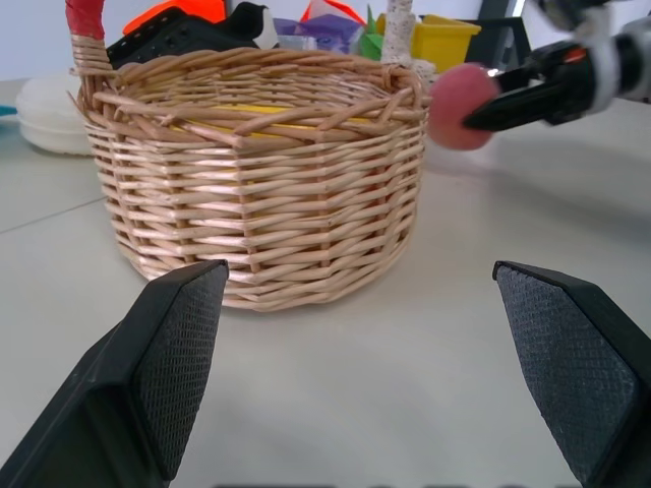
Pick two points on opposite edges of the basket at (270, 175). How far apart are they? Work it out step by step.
True span: about 17.8 cm
Edge pixels: (89, 136), (415, 208)
Apparent span = sqrt((415 - 89)^2 + (208 - 136)^2) = 334 px
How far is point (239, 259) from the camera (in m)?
0.193
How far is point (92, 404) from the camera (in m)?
0.056
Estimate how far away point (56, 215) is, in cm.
29.9
